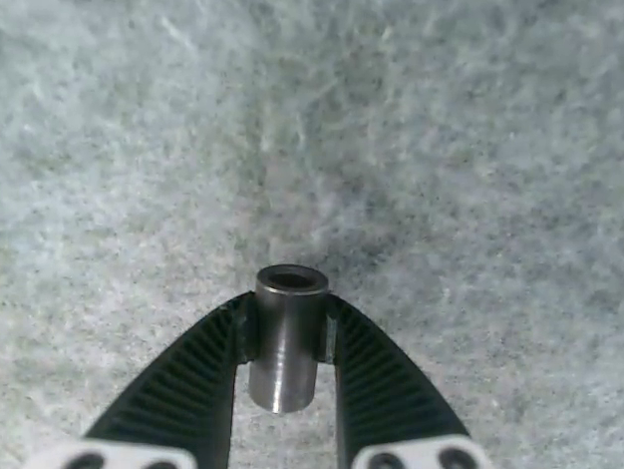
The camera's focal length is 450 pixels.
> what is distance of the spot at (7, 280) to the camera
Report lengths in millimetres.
140 millimetres
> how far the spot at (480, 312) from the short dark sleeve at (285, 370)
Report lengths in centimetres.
6.3 centimetres
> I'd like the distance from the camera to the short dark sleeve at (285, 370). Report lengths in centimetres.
11.8 centimetres
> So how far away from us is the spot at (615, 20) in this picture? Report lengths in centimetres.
10.4 centimetres
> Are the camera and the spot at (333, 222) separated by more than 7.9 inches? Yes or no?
No
